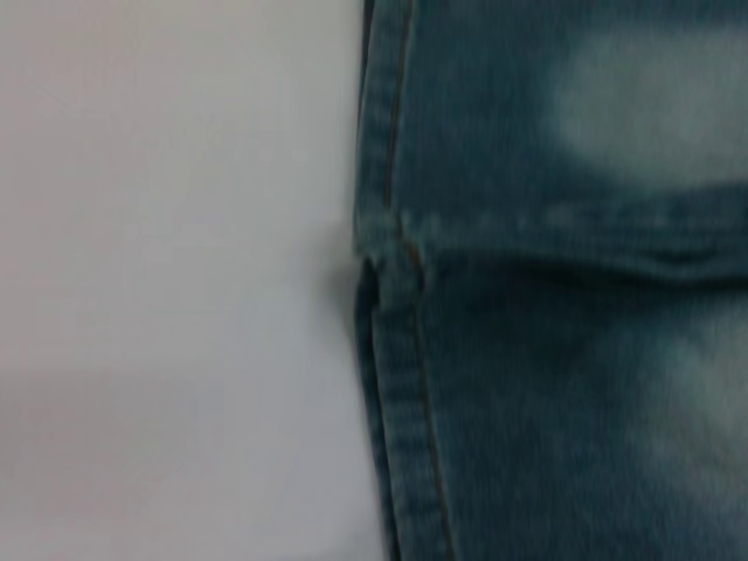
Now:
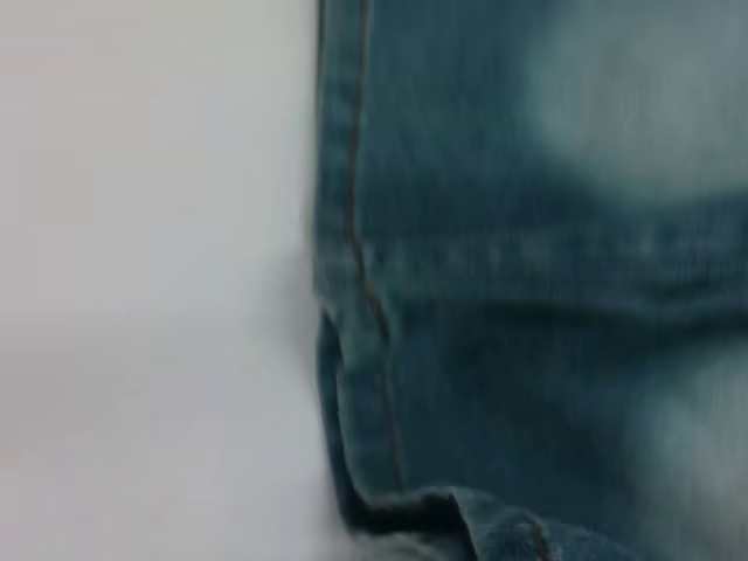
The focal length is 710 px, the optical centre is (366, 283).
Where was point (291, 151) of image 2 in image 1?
[342, 133]
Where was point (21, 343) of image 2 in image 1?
[89, 278]
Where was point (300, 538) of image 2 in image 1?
[330, 463]
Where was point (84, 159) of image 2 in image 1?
[158, 128]
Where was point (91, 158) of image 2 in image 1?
[165, 128]
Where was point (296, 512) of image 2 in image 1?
[327, 440]
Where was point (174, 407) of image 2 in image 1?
[223, 342]
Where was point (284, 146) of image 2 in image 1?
[336, 129]
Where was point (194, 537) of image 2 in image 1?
[233, 455]
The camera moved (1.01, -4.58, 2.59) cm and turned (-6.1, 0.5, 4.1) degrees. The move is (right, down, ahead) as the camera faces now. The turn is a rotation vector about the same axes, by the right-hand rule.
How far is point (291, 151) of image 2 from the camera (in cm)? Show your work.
Match in image 1: (342, 133)
Lens distortion: small
With the camera's turn undone = (342, 133) rotated by (6.1, -0.5, -4.1) degrees = (321, 54)
Shift in y = 54 - 151 = -97 px
Pixels from centre = 54 - 283 = -229 px
Depth = (focal length * move down - pixels from centre * move ahead) / shift = (710 * (-4.58) - (-229) * 2.59) / (-97) = (-3251.8 - (-593.11)) / (-97) = -2658.69 / (-97) = 27.4 cm
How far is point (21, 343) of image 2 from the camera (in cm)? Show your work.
Match in image 1: (89, 278)
Lens distortion: small
With the camera's turn undone = (89, 278) rotated by (6.1, -0.5, -4.1) degrees = (78, 222)
Shift in y = 222 - 343 = -121 px
Pixels from centre = 222 - 283 = -61 px
Depth = (focal length * move down - pixels from centre * move ahead) / shift = (710 * (-4.58) - (-61) * 2.59) / (-121) = (-3251.8 - (-157.99)) / (-121) = -3093.81 / (-121) = 25.6 cm
